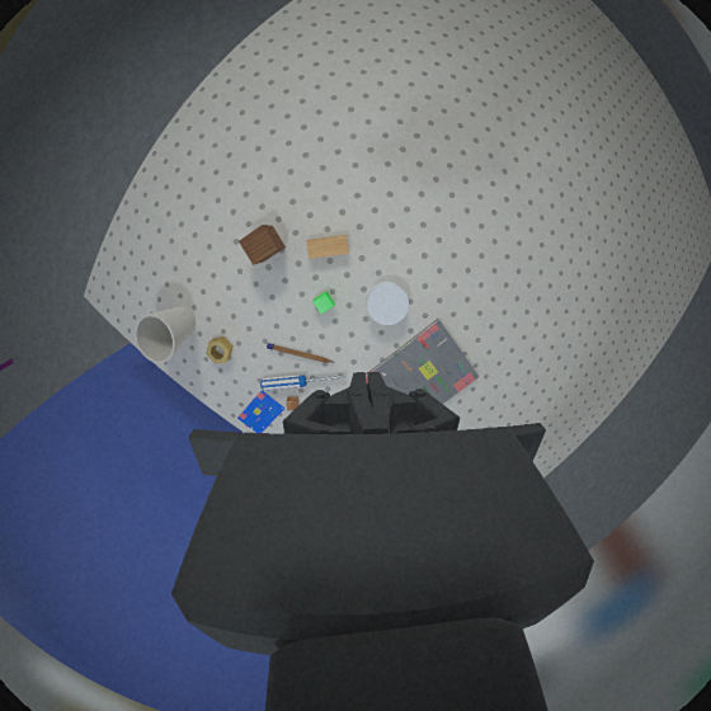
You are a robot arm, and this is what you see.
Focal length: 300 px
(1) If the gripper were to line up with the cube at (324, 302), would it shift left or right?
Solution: left
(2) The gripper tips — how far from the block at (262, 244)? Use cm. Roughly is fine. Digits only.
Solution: 29
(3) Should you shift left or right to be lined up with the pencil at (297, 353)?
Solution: left
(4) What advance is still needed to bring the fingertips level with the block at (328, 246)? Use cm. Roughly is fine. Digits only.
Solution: 29
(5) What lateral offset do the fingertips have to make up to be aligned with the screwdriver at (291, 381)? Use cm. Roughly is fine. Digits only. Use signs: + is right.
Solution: -10
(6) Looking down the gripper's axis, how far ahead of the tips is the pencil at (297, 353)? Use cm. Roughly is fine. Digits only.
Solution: 30
